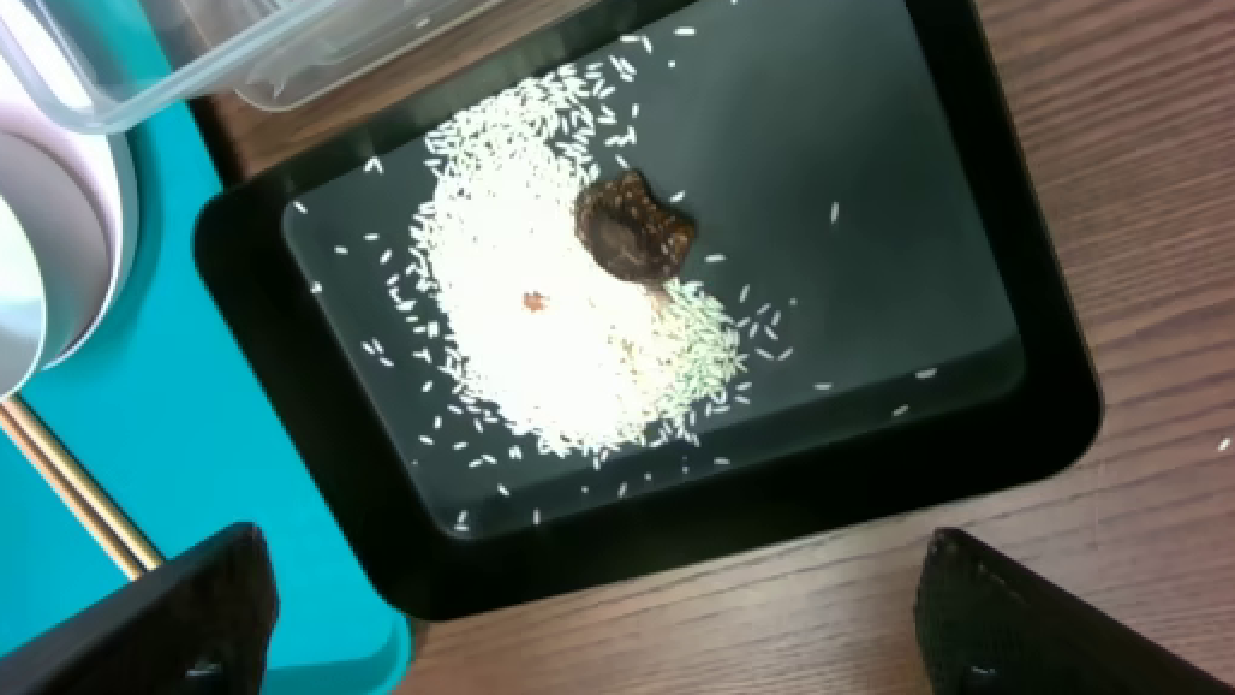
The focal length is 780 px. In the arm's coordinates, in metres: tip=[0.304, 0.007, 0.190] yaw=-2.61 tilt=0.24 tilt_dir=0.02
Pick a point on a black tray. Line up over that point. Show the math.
Black tray: pixel (825, 104)
Going straight down, the gripper lands at: (710, 216)
Gap right in the image ~ 0.036 m
Gap up in the image ~ 0.040 m
Image right, in the arm's axes = (cos(yaw), sin(yaw)) = (cos(-2.61), sin(-2.61)) = (-0.862, -0.507)
Image up, in the arm's axes = (-sin(yaw), cos(yaw)) = (0.507, -0.862)
Move = gap right * image right + gap up * image up = 0.036 * (-0.862, -0.507) + 0.040 * (0.507, -0.862) = (-0.011, -0.053) m
Goal = tip + move = (0.304, 0.007) + (-0.011, -0.053) = (0.293, -0.046) m
Length of the move = sqrt((-0.011)**2 + (-0.053)**2) = 0.054 m
Lined up before moving (within 0.02 m)? 0.054 >= 0.02, so no
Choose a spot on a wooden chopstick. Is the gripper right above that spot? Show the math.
Wooden chopstick: pixel (34, 441)
Going straight down, the gripper lands at: (710, 216)
Gap right in the image ~ -0.325 m
Gap up in the image ~ -0.130 m
Image right, in the arm's axes = (cos(yaw), sin(yaw)) = (cos(-2.61), sin(-2.61)) = (-0.862, -0.507)
Image up, in the arm's axes = (-sin(yaw), cos(yaw)) = (0.507, -0.862)
Move = gap right * image right + gap up * image up = -0.325 * (-0.862, -0.507) + (-0.130) * (0.507, -0.862) = (0.214, 0.277) m
Goal = tip + move = (0.304, 0.007) + (0.214, 0.277) = (0.518, 0.284) m
Length of the move = sqrt(0.214**2 + 0.277**2) = 0.350 m
Lined up (within 0.02 m)? 0.350 >= 0.02, so no
